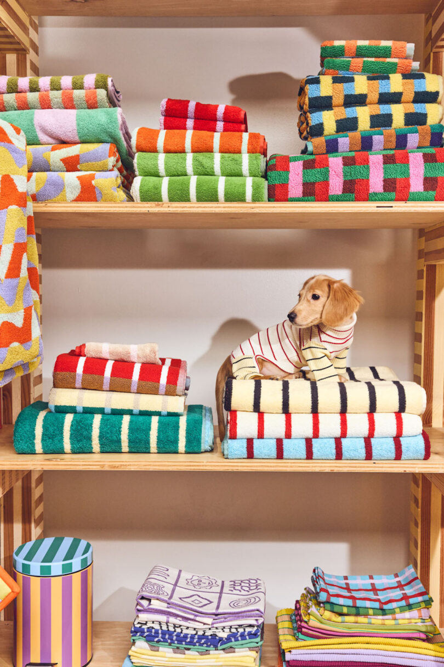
Operator: Guess the length of the green and white striped lid @ (52, 557). Answer in a sentence.
Robot: From one end to the other, the green and white striped lid @ (52, 557) is roughly 0.15 m.
Operator: Quick one: is the dachshund dog @ (298, 340) under 0.081 m wide? (Y/N)
Robot: N
Operator: Please estimate the real-world length of the folded towel @ (331, 448), taking its longest visible dimension. Answer in a sentence.
Robot: At full length, the folded towel @ (331, 448) measures close to 0.37 m.
